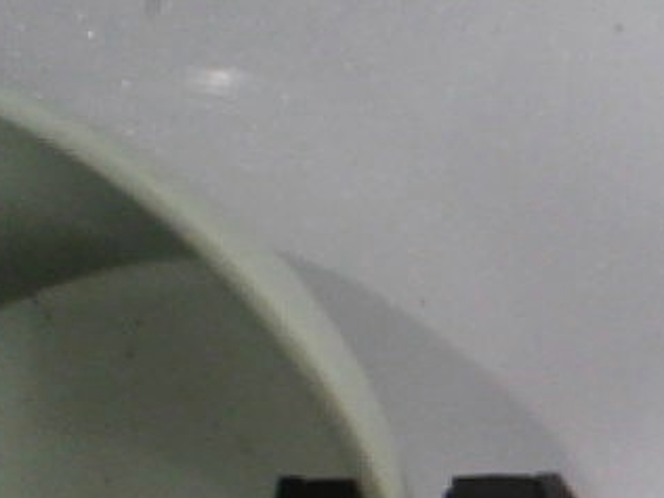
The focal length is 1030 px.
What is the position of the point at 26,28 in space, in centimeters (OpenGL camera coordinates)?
(-4.8, 3.4, -16.7)

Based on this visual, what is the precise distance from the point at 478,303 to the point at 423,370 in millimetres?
14

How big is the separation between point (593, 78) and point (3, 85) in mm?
92

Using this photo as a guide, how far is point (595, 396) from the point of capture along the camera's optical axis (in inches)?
5.98

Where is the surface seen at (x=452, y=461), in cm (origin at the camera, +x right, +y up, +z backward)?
(1.9, -3.3, -15.8)

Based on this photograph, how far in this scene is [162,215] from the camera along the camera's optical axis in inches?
6.05

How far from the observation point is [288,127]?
15.9 centimetres

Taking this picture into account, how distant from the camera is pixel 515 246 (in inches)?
6.00

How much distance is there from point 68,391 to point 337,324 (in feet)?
0.137

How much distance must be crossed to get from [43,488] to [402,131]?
7.7 centimetres

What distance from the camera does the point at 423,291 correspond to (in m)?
0.157

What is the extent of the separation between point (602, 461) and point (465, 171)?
0.158 feet

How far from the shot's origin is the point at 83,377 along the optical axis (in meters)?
0.159

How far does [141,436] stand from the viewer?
0.518 ft

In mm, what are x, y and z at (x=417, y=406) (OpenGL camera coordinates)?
(13, -24, -159)

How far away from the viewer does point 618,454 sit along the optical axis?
152 mm

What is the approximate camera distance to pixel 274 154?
160 mm
